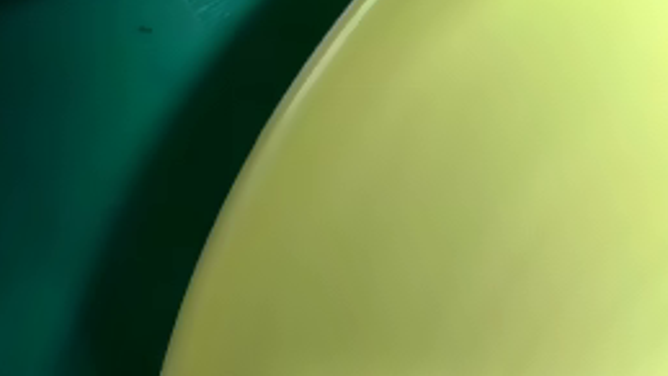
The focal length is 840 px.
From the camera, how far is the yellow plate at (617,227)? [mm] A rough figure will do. About 113 mm
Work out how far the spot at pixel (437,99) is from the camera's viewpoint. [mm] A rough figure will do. About 102 mm
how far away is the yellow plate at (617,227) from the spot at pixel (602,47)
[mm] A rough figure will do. About 22 mm
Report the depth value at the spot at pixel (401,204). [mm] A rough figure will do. About 103 mm
